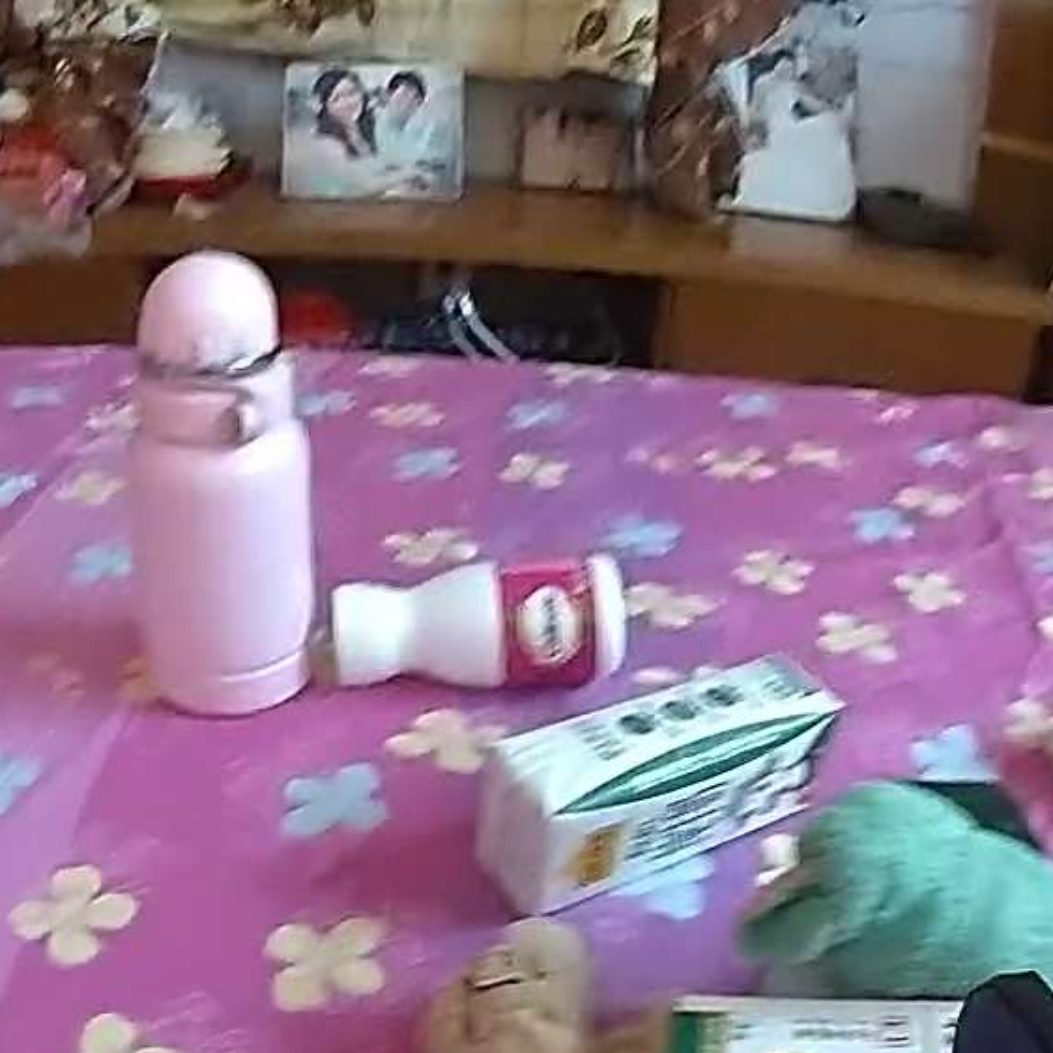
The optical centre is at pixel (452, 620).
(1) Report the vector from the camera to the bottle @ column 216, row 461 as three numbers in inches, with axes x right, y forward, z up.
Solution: -3.2, 14.8, 2.5
